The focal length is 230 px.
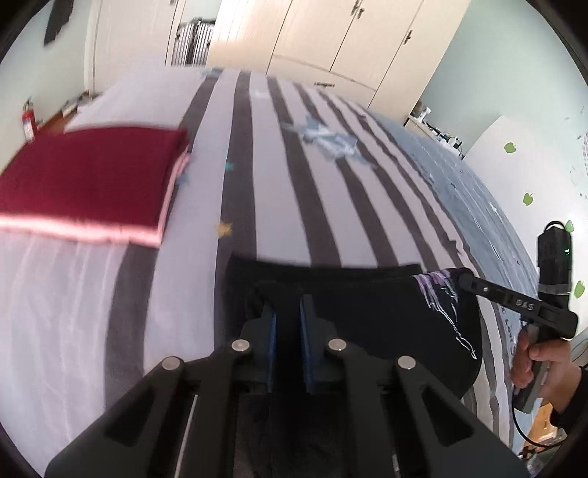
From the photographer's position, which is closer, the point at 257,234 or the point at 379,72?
the point at 257,234

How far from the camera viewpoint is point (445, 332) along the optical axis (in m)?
0.178

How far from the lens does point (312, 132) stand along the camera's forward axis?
411mm

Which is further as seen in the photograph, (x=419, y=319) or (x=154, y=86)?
(x=154, y=86)

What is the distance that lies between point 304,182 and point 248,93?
0.355m

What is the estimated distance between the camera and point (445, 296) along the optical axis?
0.660 ft

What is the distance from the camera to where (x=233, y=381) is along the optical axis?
5.9 centimetres

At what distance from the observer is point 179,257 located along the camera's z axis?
180 millimetres

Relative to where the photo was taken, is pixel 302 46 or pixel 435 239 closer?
pixel 435 239

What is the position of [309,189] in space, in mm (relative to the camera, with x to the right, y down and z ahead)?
(28, -67, 291)

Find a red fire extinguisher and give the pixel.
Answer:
(27, 120)

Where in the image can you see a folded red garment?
[92, 172]

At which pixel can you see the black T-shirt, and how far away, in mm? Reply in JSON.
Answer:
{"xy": [352, 316], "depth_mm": 176}

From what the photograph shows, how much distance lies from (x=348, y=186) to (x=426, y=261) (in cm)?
16.0

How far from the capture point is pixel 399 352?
0.512 feet

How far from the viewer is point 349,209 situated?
29.2 centimetres

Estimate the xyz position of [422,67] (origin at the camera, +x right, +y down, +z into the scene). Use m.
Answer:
(0.944, -1.221, 1.033)

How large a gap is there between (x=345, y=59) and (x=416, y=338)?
4.873ft

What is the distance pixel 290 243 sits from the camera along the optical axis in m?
0.228

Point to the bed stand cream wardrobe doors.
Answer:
(330,33)

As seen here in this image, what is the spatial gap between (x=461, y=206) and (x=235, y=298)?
2.013 feet
